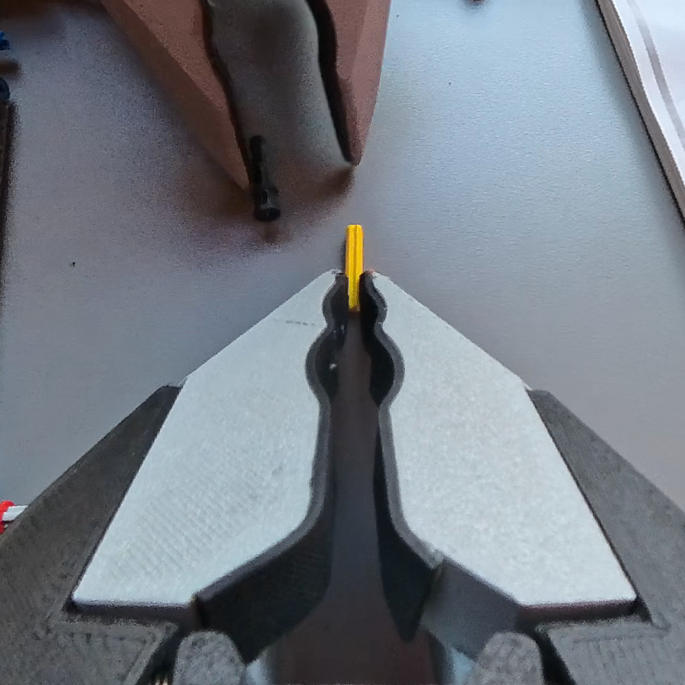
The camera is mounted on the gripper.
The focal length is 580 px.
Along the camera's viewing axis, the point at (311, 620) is 13.7 centimetres out.
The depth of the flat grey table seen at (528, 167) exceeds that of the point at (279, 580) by 8.9 centimetres.
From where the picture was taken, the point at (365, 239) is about 15.8 centimetres away.
